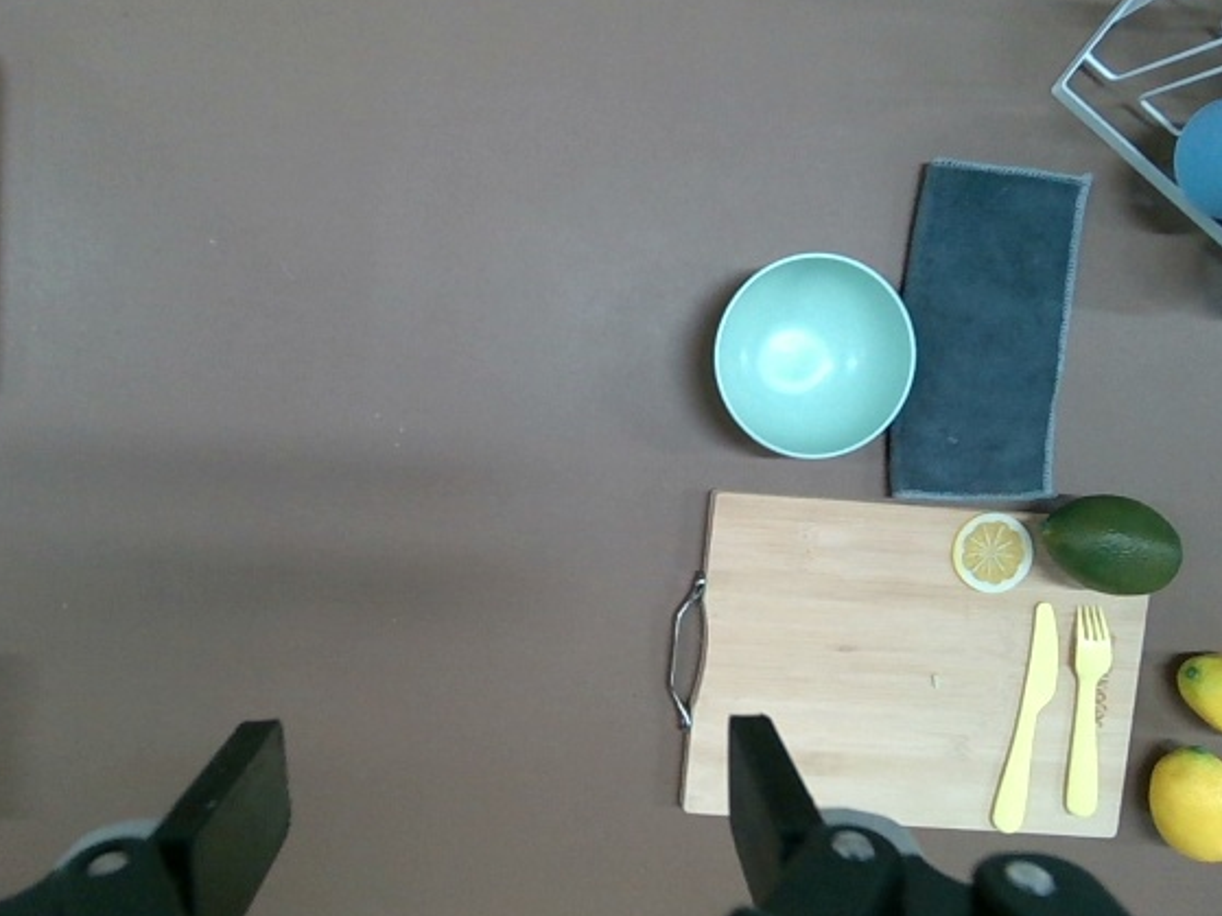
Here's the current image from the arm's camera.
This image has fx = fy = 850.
grip width for the slice near [993, 552]: 5.8 centimeters
distance camera to the slice near [993, 552]: 60.4 centimeters
direct distance the wooden cutting board near [849, 635]–the slice near [993, 552]: 12.0 centimeters
